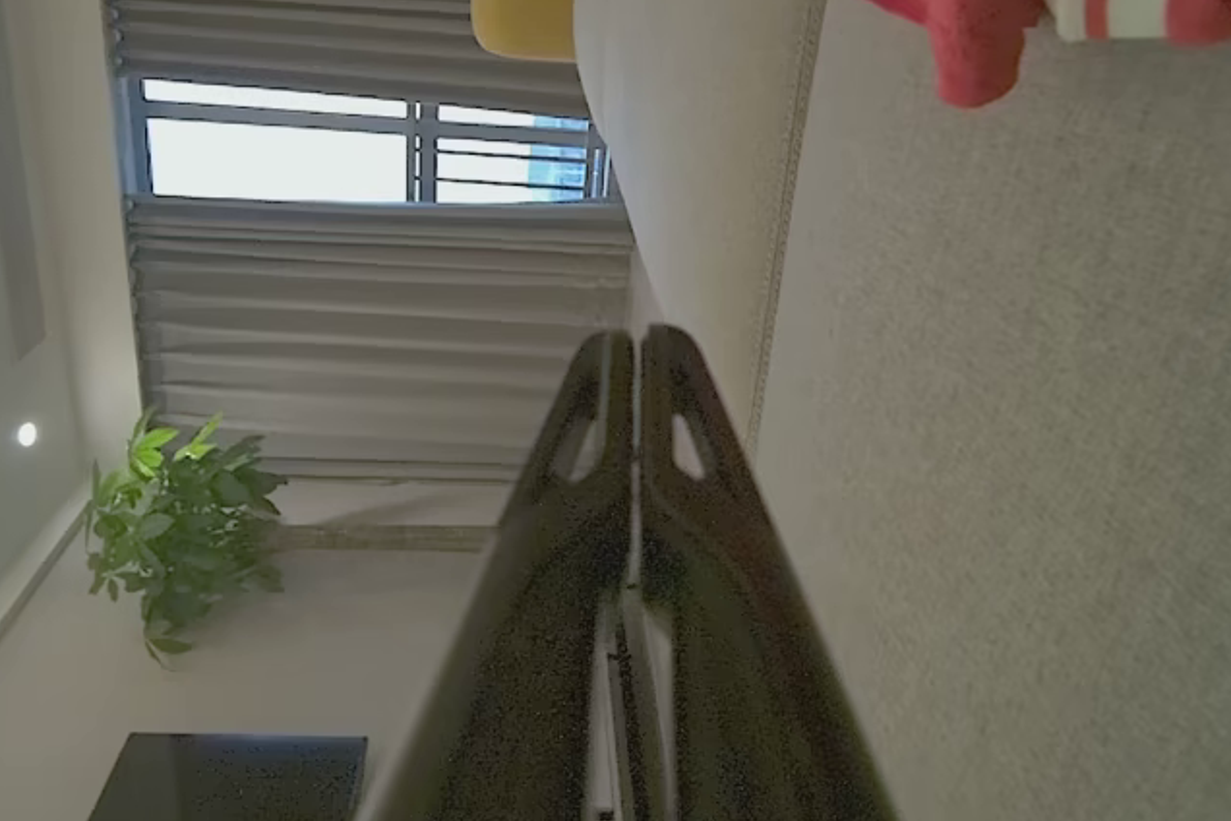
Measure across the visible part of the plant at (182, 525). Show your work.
Actual span ≈ 67.7 cm
Edge pixels: (127, 445), (230, 595)
Span in pixels = sqrt((230 - 127)^2 + (595 - 445)^2) = 182 px
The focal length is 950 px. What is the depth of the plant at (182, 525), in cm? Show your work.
Depth = focal length * actual span / span in pixels = 950 * 67.7 / 182 = 353.4 cm
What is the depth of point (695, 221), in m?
0.70
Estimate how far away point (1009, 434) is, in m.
0.21
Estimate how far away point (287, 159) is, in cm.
394.1
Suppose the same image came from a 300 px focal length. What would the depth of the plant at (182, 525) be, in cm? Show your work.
Depth = focal length * actual span / span in pixels = 300 * 67.7 / 182 = 111.6 cm
